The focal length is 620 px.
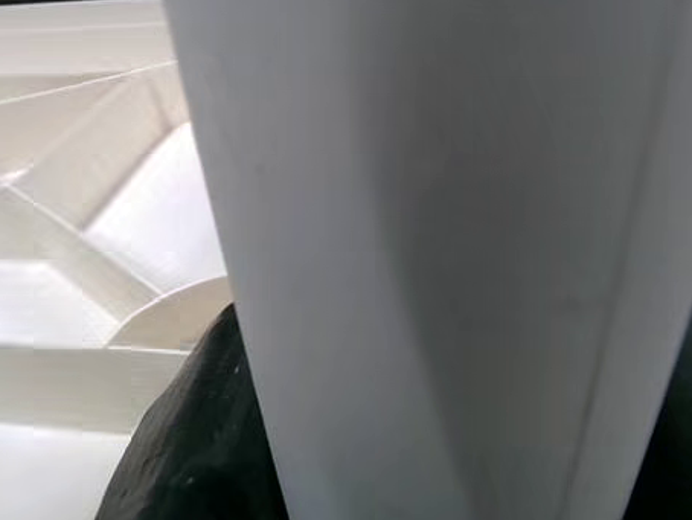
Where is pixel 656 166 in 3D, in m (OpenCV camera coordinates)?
(0.027, -0.008, 0.052)

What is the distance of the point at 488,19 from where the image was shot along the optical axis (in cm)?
4.6

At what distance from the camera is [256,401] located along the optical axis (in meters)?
0.06

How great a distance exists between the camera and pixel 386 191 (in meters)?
0.05

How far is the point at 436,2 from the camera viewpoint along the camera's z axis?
1.80 inches

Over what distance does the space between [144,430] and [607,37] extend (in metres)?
0.06

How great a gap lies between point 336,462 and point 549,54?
40 mm

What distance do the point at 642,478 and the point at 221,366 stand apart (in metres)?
0.04

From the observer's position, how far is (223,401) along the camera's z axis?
0.06m

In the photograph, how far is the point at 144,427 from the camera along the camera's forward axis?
0.07 metres

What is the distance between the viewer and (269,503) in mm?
63

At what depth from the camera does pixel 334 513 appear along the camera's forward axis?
0.06m

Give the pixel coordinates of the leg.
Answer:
(497, 211)

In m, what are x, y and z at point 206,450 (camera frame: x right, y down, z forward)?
(-0.013, 0.018, 0.059)
